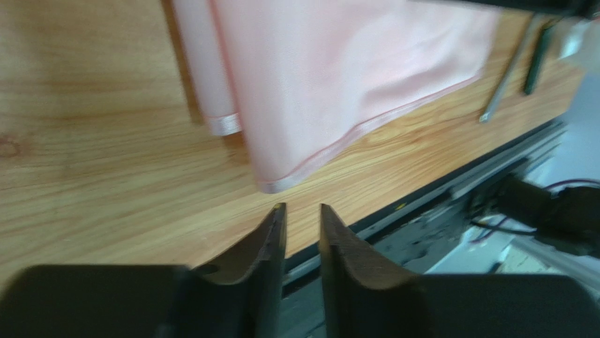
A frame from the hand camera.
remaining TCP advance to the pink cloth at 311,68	0.063 metres
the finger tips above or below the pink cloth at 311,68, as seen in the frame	below
